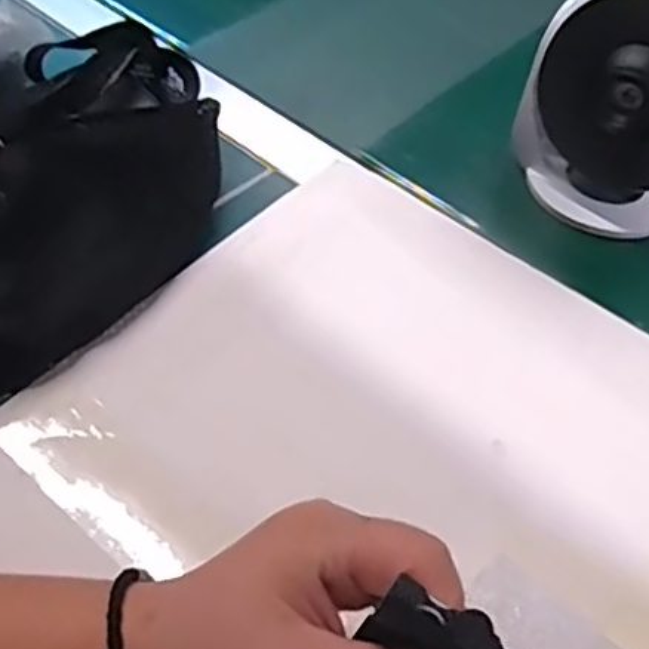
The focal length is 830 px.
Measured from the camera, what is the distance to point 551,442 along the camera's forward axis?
0.387m

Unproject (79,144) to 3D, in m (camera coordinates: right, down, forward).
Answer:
(-0.127, -0.092, 0.424)

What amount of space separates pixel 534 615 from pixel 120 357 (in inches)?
8.65

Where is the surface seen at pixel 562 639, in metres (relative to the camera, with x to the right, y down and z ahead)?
(0.082, 0.110, 0.288)

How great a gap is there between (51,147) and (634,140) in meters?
0.301

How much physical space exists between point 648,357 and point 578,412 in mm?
54

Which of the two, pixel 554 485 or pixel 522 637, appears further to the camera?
pixel 554 485

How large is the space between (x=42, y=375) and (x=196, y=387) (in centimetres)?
7.4

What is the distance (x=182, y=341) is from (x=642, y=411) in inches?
8.84

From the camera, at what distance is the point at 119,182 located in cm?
43.4

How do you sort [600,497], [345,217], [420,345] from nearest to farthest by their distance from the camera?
1. [600,497]
2. [420,345]
3. [345,217]

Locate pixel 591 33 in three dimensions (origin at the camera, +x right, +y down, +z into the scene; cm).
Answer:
(13.8, -15.0, 43.6)

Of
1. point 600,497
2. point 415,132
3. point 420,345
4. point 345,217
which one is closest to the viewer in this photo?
point 600,497

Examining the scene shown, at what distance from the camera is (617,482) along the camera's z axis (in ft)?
1.225

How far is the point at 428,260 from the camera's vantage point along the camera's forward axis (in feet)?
1.490

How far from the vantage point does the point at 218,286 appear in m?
0.427

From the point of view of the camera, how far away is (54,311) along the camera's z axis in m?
0.399

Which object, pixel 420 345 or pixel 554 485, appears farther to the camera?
pixel 420 345

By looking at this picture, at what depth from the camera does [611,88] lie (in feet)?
1.431

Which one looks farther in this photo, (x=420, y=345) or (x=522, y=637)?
(x=420, y=345)

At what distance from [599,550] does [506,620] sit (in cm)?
8.0

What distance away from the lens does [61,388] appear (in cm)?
38.4

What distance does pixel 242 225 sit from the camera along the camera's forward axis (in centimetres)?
46.1
